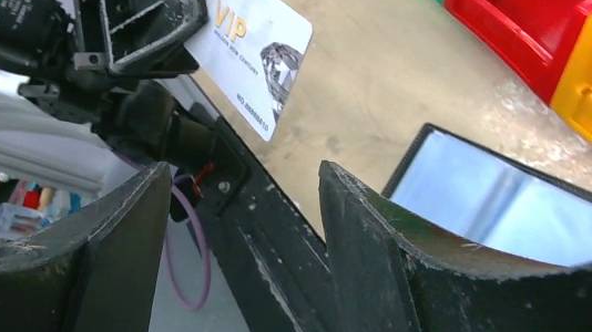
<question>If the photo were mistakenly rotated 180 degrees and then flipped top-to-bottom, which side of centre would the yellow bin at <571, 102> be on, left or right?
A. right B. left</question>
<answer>B. left</answer>
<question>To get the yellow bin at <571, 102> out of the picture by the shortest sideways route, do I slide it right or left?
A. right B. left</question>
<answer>A. right</answer>
